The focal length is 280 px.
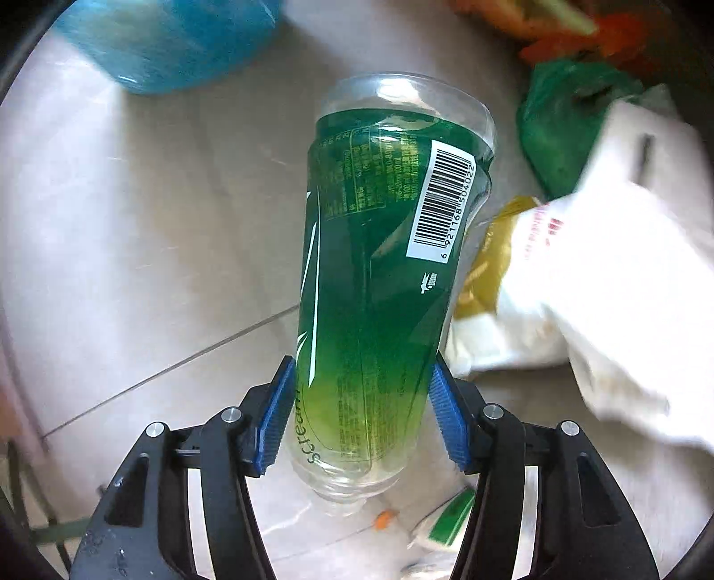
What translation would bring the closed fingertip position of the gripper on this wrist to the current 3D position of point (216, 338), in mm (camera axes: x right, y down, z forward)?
(-116, -5, 61)

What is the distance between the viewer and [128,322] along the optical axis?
0.528 ft

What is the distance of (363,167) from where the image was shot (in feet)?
0.26

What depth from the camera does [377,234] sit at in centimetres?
8.4

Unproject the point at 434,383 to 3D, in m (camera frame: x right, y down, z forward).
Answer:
(0.028, 0.036, 0.109)

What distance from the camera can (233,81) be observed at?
6.14 inches

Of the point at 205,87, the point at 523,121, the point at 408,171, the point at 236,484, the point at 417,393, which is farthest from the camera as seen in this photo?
the point at 523,121

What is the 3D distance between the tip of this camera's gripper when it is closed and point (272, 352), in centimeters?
10.7

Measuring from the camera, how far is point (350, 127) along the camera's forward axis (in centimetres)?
7.7

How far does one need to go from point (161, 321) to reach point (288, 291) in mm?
108

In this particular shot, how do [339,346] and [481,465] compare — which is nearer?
[481,465]

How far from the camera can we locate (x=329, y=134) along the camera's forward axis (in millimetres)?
81

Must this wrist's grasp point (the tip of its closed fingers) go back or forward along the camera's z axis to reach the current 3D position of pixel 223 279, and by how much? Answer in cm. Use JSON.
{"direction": "forward", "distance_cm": 5.7}

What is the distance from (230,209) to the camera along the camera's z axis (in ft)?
0.59

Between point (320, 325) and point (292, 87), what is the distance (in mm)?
207

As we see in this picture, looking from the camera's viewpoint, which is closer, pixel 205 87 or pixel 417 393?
pixel 417 393

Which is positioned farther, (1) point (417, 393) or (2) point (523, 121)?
(2) point (523, 121)

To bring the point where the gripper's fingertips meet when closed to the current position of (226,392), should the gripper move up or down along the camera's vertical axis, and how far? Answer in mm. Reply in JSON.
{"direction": "down", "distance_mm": 42}

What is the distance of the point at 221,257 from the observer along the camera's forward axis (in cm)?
18.3

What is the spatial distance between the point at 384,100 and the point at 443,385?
0.10 m

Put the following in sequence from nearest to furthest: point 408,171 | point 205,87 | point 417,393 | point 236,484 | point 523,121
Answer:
point 236,484
point 408,171
point 417,393
point 205,87
point 523,121

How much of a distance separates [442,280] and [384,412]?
0.175ft

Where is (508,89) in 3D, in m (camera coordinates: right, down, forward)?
(0.140, -0.203, 0.187)

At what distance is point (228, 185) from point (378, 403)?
7.05 inches

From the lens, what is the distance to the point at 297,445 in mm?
106

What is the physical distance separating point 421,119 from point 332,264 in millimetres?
56

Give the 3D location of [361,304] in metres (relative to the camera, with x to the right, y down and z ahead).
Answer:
(-0.001, 0.002, 0.089)
